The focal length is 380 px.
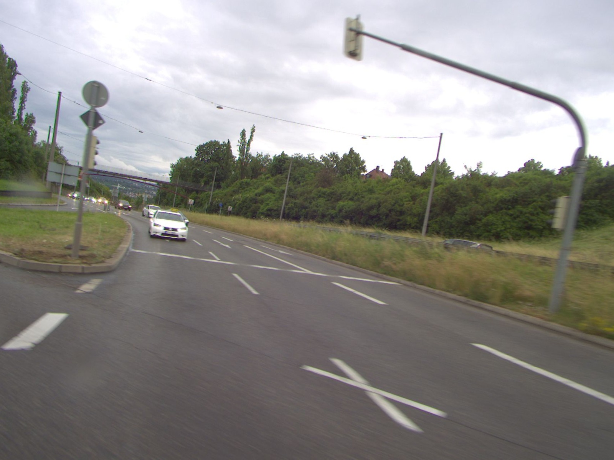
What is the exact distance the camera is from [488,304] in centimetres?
1076

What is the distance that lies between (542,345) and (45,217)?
23.6 m

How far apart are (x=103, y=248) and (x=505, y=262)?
13.5 meters

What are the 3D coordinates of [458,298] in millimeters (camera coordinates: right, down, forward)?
(4679, 2051, 11668)

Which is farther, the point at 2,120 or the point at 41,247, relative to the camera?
the point at 2,120

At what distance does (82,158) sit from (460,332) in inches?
378

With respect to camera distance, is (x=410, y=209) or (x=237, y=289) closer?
(x=237, y=289)

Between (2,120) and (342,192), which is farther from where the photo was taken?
(342,192)

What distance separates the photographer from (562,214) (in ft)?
32.6

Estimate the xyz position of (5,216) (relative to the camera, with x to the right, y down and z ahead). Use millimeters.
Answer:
(-15455, -664, 19431)

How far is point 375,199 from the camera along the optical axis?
48329 mm

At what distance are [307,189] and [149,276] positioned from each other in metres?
59.7

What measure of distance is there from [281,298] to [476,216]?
30400 millimetres

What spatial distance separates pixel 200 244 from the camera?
65.0 ft

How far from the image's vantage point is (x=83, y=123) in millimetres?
9228

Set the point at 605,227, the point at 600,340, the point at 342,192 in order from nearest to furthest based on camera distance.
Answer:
the point at 600,340 → the point at 605,227 → the point at 342,192

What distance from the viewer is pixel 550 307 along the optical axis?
32.0 feet

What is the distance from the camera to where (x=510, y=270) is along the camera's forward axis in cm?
1245

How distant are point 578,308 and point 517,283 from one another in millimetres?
1810

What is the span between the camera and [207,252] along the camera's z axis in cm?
1676

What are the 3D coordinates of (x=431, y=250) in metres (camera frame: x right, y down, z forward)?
(5.21, 0.83, 15.75)

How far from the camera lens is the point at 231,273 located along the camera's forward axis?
11.9 metres

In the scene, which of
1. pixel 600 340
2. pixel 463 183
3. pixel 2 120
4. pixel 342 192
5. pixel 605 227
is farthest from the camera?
pixel 342 192
